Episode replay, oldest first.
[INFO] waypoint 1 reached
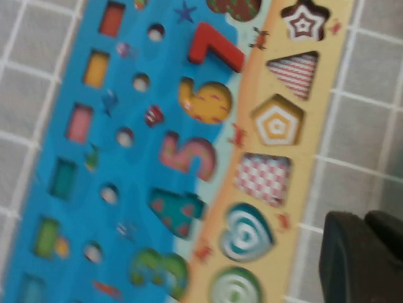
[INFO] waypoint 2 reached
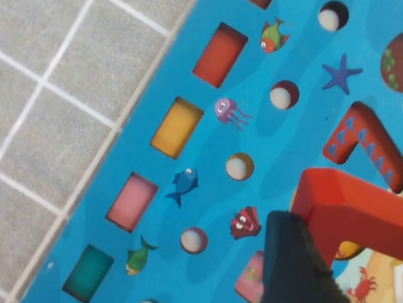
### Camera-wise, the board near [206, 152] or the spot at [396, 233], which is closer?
the spot at [396, 233]

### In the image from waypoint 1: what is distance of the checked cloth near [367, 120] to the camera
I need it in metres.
0.293 m

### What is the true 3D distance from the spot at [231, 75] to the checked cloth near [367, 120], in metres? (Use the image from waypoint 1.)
0.098 m

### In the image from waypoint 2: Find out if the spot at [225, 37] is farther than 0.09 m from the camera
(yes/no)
yes

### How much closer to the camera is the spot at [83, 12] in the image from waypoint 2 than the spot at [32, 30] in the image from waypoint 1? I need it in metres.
0.095 m

